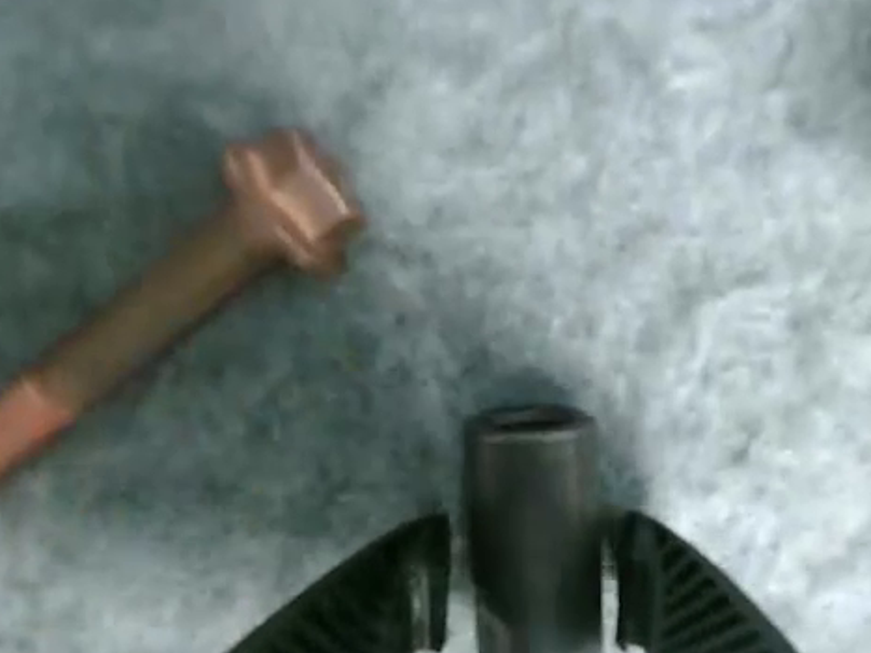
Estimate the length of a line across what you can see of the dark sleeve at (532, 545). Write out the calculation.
Physical span ≈ 1.8 cm
Edges: (467, 553), (608, 536)
Apparent span = √((608 − 467)² + (553 − 536)²) = 142 px
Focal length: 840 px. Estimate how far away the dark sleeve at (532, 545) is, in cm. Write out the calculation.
Distance from the camera = focal length × physical span ÷ apparent span = 840 × 1.8 ÷ 142 = 10.6 cm
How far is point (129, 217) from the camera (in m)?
0.109
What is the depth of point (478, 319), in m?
0.111
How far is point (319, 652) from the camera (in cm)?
9.4
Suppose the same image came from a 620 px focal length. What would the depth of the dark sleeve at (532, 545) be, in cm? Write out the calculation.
Distance from the camera = focal length × physical span ÷ apparent span = 620 × 1.8 ÷ 142 = 7.9 cm
